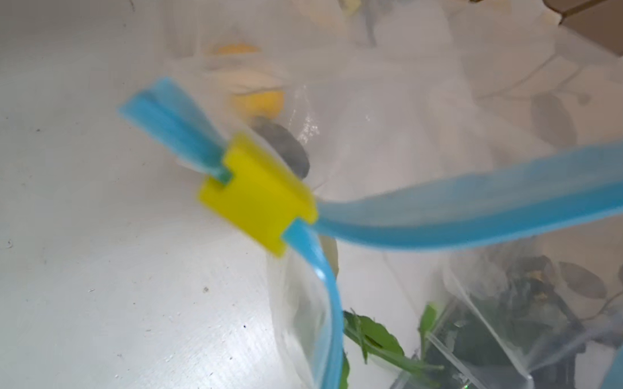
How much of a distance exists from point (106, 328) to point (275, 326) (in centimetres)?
13.8

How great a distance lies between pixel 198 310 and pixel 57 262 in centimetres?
10.3

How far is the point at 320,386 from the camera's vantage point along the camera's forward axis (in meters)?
0.091

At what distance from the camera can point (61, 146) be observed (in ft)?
0.873

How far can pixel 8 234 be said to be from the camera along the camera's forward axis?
244mm

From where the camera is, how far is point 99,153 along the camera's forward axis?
280mm

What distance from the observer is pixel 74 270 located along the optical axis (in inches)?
10.34

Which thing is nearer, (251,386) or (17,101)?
(17,101)

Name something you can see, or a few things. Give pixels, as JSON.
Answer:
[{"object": "blue zipper", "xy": [492, 202]}]

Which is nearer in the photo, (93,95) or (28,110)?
(28,110)

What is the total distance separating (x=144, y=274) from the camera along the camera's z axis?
0.944 ft

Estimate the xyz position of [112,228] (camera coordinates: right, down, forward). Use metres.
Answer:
(-0.141, 0.024, 0.279)

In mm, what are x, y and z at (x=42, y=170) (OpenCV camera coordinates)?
(-175, -14, 259)

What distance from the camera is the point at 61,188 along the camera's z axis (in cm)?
26.4

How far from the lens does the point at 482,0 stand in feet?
1.942

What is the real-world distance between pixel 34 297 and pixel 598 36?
0.676 metres

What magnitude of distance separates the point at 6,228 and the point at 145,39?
0.159 metres

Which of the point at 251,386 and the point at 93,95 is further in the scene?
the point at 251,386
